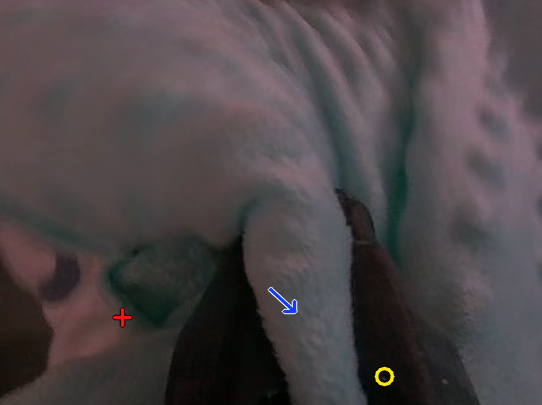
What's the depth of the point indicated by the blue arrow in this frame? 6.1 cm, roughly.
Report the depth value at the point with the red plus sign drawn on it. 10.4 cm or so.
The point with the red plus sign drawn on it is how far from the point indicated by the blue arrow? It's about 5.6 cm.
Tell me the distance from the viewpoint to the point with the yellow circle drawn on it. It's about 6.0 cm away.
